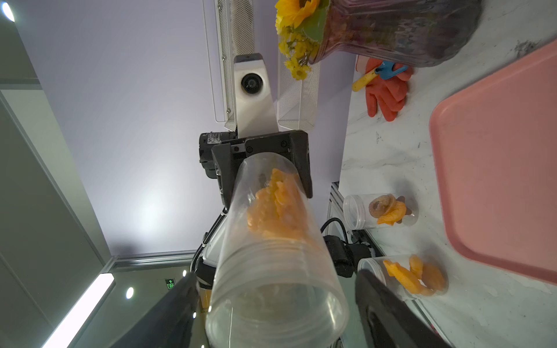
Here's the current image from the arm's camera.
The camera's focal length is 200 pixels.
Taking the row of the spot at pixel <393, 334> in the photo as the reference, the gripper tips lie above it.
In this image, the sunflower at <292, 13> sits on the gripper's right.
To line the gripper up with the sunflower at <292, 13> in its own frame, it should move 2.0 cm to the right and 14.2 cm up.
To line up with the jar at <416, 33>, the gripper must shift right.
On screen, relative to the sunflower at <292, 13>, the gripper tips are lower.
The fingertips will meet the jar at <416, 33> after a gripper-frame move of 19.5 cm to the right, 12.6 cm up and 26.2 cm forward.
